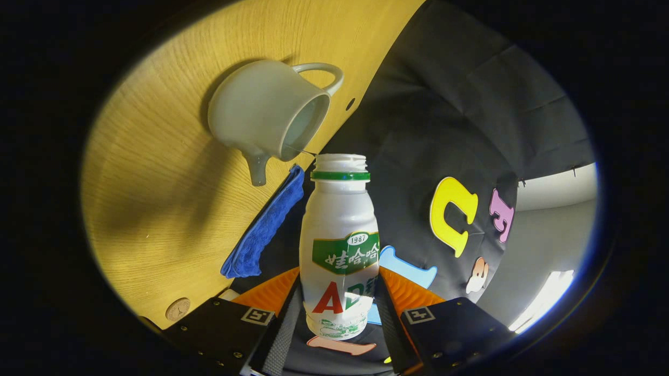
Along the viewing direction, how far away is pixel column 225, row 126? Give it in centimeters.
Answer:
Around 7.1 centimeters.
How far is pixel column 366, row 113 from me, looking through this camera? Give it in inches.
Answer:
Around 22.3 inches.
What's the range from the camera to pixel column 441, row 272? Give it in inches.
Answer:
Around 19.6 inches.
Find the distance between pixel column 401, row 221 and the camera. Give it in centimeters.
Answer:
Around 55.8 centimeters.
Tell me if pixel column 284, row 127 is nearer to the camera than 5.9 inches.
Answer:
Yes.
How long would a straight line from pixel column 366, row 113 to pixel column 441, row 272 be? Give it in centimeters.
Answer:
Around 73.5 centimeters.
